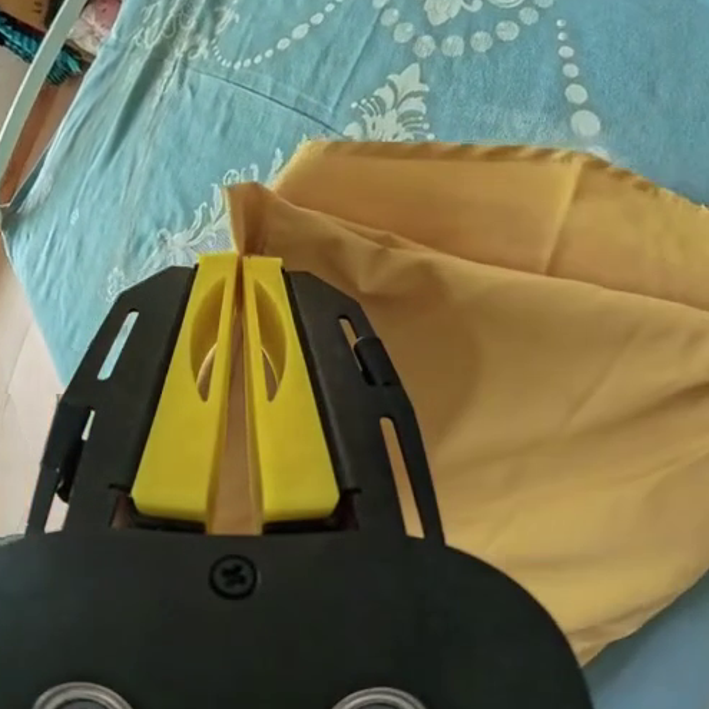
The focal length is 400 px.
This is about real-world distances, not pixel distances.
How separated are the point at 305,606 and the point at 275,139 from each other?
388 mm

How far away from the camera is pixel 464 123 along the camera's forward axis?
0.27 m

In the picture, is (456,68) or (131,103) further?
(131,103)

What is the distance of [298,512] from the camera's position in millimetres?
67

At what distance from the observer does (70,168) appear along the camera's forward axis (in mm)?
518

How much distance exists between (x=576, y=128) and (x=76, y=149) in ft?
2.39

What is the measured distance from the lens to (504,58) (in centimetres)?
25.5

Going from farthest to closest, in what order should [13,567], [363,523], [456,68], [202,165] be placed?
[202,165] → [456,68] → [363,523] → [13,567]

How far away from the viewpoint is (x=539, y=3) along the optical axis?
0.23 m

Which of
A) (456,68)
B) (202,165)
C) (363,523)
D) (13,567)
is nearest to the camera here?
(13,567)

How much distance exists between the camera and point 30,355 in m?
1.86

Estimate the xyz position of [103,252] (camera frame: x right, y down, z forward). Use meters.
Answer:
(-0.341, -0.132, 0.461)

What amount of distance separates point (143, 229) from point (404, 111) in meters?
0.34

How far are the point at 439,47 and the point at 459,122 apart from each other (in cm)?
7.6

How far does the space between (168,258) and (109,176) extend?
0.22 m

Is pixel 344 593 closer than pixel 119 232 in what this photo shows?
Yes

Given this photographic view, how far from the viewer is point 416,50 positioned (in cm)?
28.4

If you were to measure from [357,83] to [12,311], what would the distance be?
2902mm

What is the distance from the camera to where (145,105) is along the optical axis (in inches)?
17.16

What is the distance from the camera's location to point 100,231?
0.47 m

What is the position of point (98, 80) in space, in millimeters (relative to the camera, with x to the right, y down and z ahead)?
(-441, -486, 497)

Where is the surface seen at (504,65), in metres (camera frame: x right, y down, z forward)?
(0.134, -0.210, 0.256)

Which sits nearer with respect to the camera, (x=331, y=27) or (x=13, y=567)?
(x=13, y=567)
